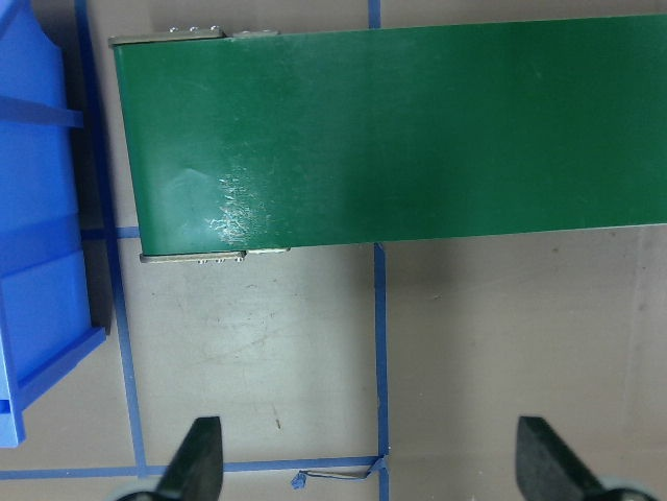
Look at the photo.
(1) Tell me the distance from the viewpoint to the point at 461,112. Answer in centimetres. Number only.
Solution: 34.9
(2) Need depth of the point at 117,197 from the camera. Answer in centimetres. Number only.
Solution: 42.5
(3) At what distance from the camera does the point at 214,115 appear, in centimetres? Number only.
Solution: 34.7
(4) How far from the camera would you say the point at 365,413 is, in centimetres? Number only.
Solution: 47.0
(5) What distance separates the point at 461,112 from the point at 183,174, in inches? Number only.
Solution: 8.1
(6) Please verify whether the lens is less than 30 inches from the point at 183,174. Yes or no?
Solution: Yes
